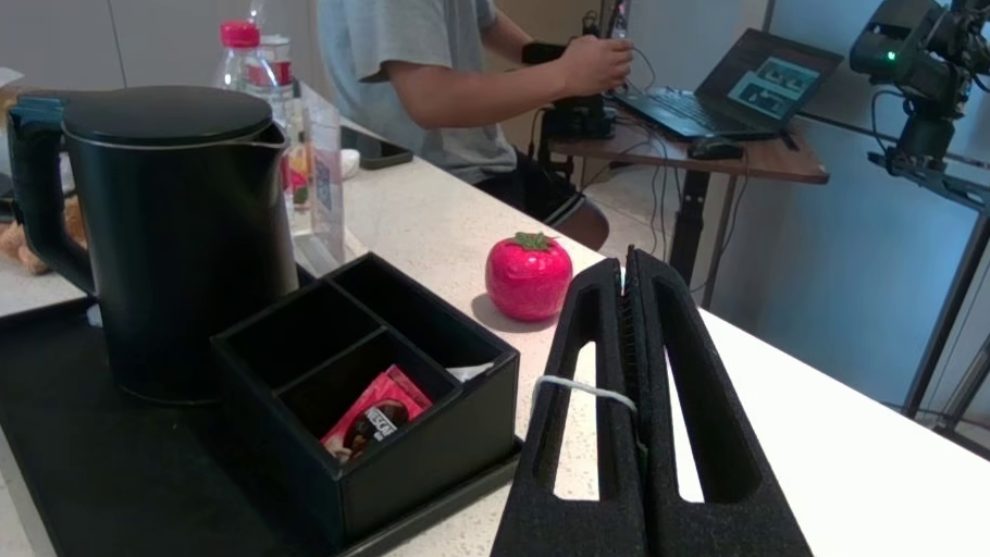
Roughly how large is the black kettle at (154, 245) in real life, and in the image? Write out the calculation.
Real size ≈ 21.1 cm
Edges: (143, 87), (166, 402)
Size in pixels = √((166 - 143)² + (402 - 87)²) = 316 px
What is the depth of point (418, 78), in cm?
113.0
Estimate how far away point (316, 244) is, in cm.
68.8
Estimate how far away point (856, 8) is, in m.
1.473
